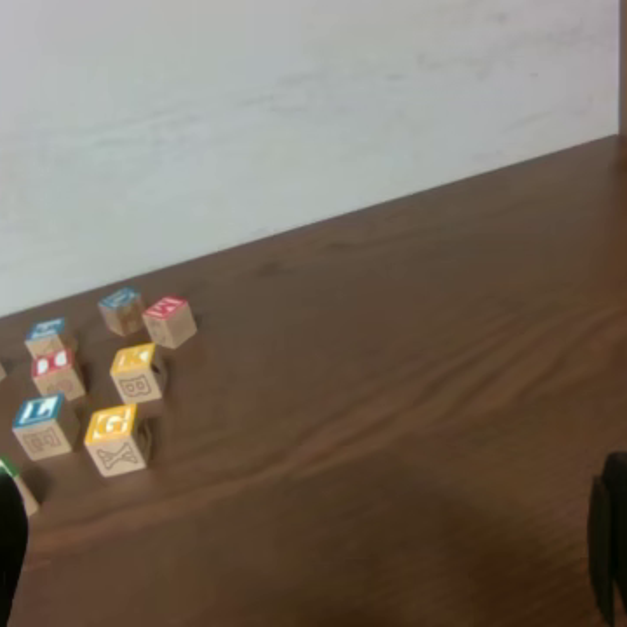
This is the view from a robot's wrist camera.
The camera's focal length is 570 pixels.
The approach depth from the fingertips to the yellow-faced cube at (117, 438) is about 211 millimeters.
Compared with the fingertips, the yellow-faced cube at (117, 438) sits off to the side by 111 millimeters left.
